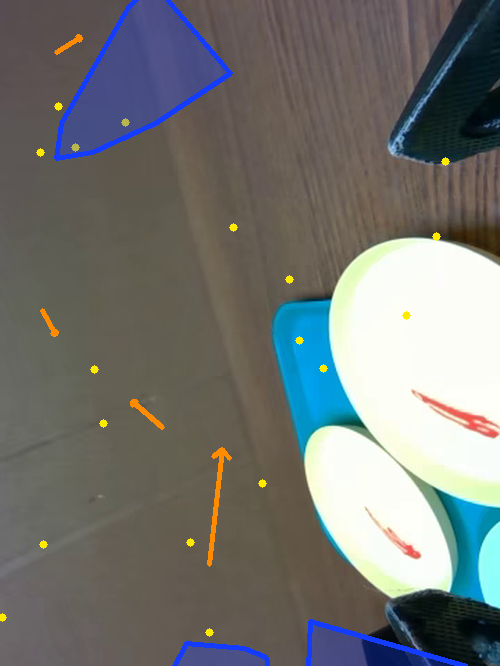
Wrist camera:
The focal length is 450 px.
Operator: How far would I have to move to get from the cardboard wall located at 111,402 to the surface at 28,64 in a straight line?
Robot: 38.3 centimetres.
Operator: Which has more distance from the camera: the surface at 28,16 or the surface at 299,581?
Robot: The surface at 299,581.
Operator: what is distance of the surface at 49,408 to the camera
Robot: 53.9 centimetres.
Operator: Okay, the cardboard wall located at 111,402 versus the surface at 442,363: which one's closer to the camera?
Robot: The surface at 442,363.
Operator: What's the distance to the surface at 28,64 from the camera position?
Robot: 50.6 centimetres.
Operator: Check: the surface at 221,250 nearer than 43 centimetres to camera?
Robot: No.
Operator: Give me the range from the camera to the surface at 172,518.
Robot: 62.3 centimetres.
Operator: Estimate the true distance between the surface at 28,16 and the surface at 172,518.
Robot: 62.0 centimetres.
